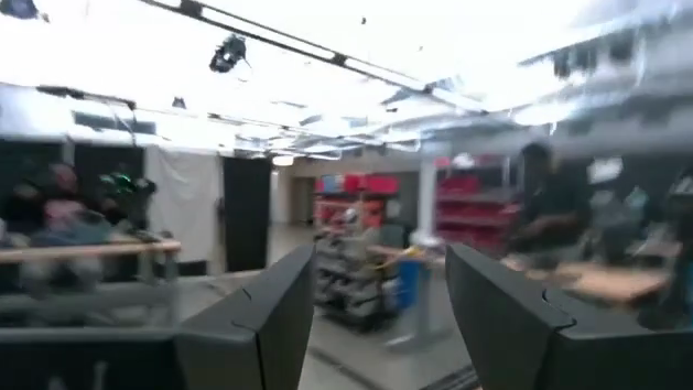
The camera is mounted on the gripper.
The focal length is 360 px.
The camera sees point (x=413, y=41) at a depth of 3.46 m.
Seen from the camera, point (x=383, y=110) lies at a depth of 5.05 m.
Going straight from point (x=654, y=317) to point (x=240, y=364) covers 2.58 m.
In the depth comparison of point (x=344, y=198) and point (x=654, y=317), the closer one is point (x=654, y=317).
